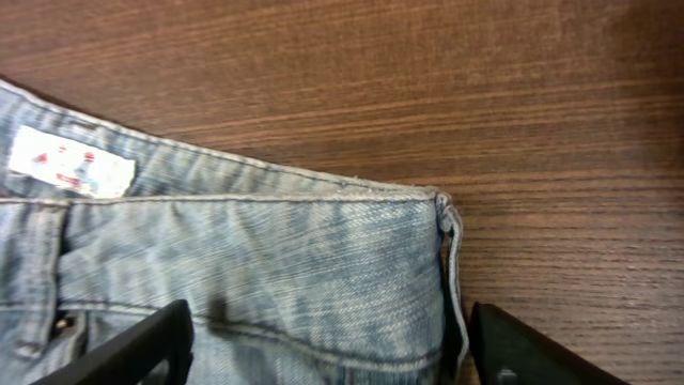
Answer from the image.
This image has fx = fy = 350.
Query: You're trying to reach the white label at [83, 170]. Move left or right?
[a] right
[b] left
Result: b
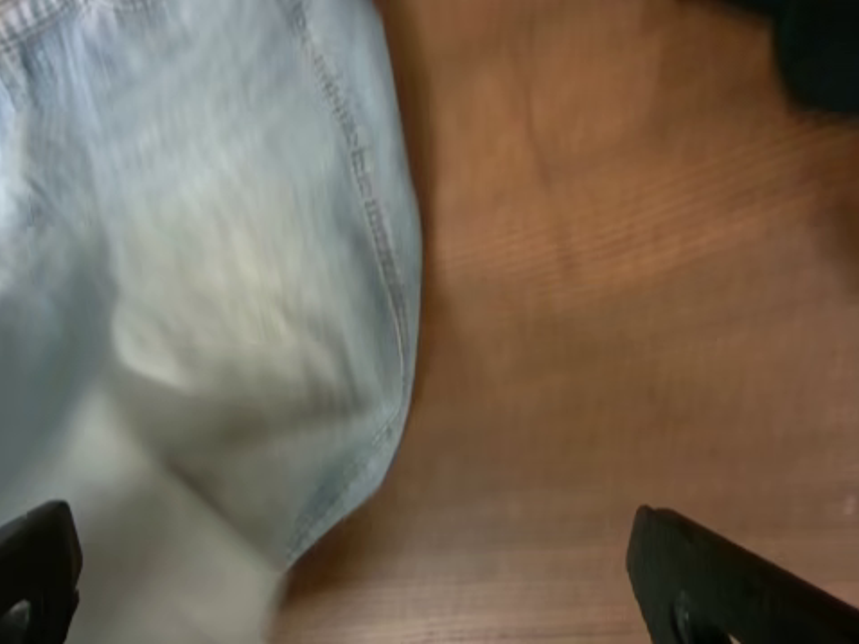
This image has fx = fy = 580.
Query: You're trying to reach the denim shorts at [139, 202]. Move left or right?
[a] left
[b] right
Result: a
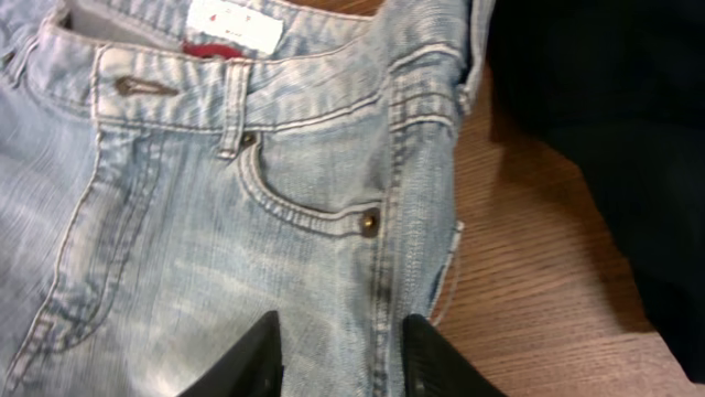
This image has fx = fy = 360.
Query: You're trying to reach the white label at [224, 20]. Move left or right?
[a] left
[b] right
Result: a
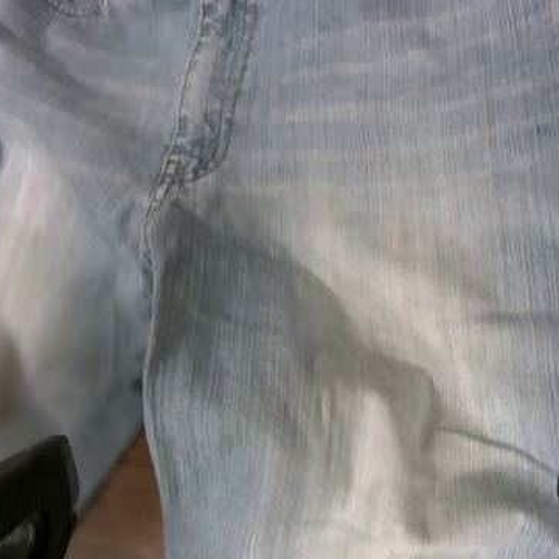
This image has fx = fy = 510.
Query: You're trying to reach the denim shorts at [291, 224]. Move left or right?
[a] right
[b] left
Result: b
